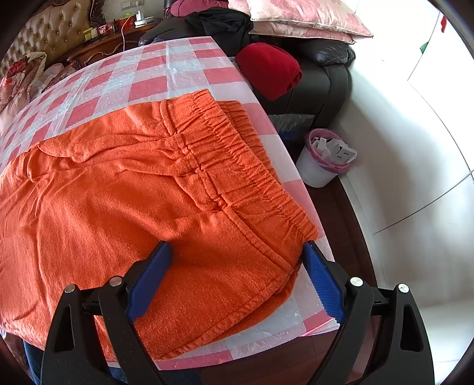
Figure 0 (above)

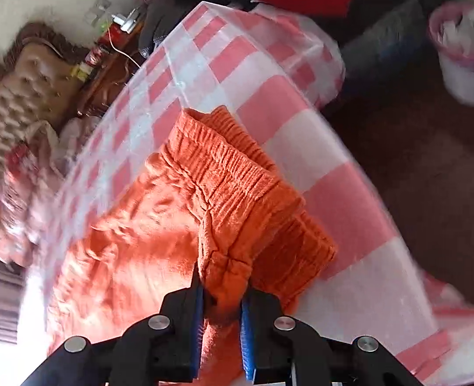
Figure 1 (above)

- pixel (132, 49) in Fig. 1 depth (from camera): 97 cm.
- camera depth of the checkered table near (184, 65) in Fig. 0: 24 cm.
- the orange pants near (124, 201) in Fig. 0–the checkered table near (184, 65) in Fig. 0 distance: 26 cm.
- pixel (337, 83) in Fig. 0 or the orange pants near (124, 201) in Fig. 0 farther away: Pixel (337, 83) in Fig. 0.
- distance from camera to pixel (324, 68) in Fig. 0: 56 cm.
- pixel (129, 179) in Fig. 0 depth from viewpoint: 12 cm.
